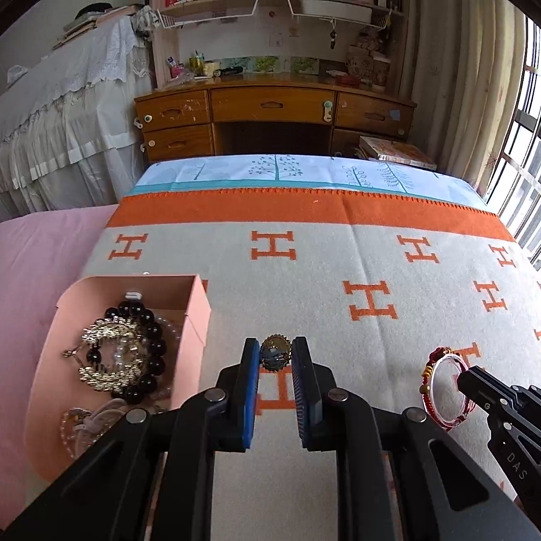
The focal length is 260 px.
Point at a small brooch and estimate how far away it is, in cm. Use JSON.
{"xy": [275, 348], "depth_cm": 12.6}
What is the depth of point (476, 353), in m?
0.183
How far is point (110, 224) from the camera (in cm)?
30.4
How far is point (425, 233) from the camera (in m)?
0.287
